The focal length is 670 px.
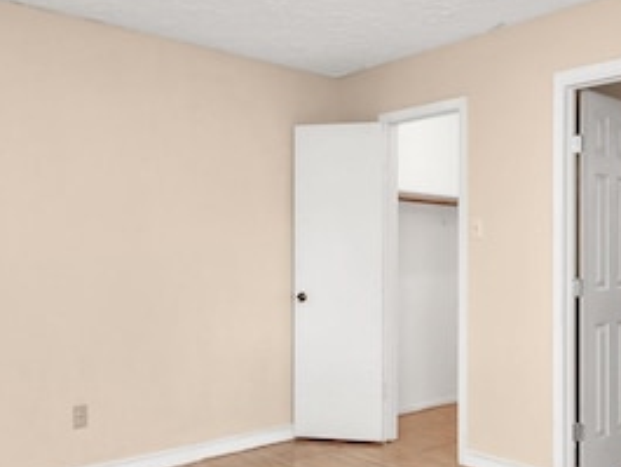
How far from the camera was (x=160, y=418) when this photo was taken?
397cm

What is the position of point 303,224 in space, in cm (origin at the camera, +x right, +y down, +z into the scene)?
(-3, -5, 461)

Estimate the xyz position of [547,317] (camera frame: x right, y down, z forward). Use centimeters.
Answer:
(128, 46, 351)

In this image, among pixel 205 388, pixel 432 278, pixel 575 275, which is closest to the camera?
pixel 575 275

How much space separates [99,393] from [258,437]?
3.75ft

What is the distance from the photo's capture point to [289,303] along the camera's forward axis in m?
4.62

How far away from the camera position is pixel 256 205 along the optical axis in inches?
177

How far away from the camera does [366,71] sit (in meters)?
4.73

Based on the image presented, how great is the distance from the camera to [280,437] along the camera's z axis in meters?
4.50

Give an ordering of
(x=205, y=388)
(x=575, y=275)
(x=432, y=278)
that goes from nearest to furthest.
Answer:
(x=575, y=275)
(x=205, y=388)
(x=432, y=278)

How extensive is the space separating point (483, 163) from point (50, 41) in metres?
2.46

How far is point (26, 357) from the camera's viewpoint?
353 centimetres

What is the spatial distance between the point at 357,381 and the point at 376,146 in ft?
5.16

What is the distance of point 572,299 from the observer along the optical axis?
3467mm

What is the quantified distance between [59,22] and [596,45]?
280 cm

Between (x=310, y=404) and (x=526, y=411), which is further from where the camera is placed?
(x=310, y=404)

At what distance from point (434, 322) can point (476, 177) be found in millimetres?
1911

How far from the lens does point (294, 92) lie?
4.71 m

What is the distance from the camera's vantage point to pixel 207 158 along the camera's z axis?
4.26 metres

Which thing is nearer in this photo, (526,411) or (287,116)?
(526,411)

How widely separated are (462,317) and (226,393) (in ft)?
5.14

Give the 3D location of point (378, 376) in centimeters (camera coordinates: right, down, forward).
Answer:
(47, 96, 440)

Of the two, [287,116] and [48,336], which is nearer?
[48,336]
